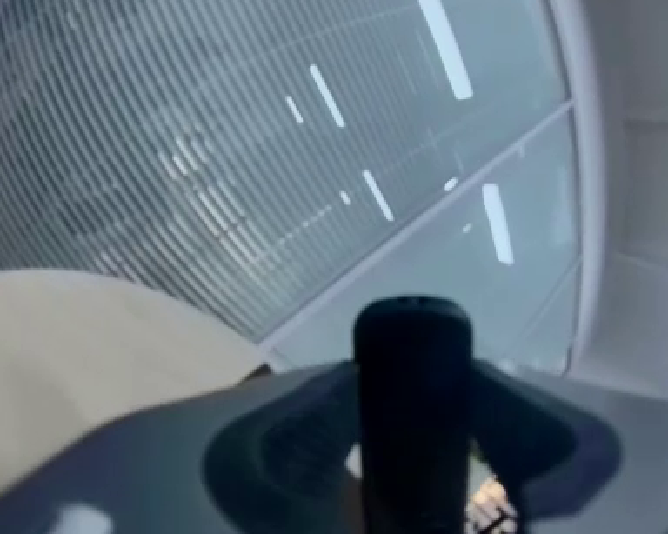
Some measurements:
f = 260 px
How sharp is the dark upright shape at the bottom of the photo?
It's blurry and out of focus.
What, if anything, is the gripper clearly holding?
It's unclear; a dark upright shape blocks the view.
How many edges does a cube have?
Twelve.
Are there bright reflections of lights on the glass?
Yes, several bright streaks.
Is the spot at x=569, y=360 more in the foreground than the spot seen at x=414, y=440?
no
